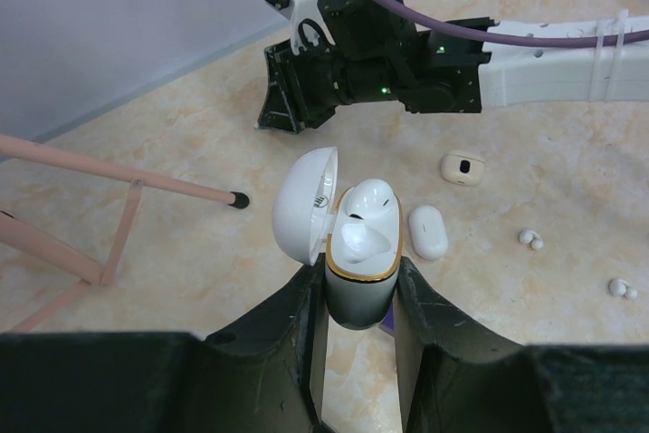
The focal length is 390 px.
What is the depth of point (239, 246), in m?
0.46
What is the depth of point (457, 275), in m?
0.45
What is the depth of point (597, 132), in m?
0.55
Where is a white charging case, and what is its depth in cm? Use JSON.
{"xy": [314, 228], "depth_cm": 11.5}
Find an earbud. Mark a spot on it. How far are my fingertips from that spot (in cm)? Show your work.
Where the fingertips would meet: at (359, 266), depth: about 14.9 cm
Earbud: at (373, 197), depth: about 12.1 cm
Ahead = object depth - fingertip depth = 12.1 - 14.9 = -2.8 cm
Right of the fingertips: about 0.4 cm
Down from the fingertips: about -2.5 cm
Distance = sqrt(ahead^2 + right^2 + down^2) = sqrt((-2.8)^2 + 0.4^2 + (-2.5)^2) = 3.8 cm
